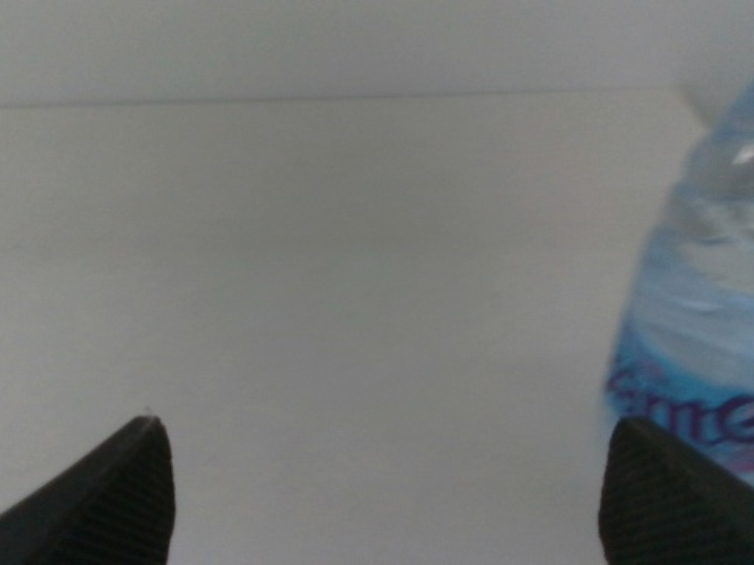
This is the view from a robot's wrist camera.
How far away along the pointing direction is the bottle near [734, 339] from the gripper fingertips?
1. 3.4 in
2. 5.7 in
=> 1. 3.4 in
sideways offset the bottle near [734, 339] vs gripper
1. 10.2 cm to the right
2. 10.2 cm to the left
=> 1. 10.2 cm to the right
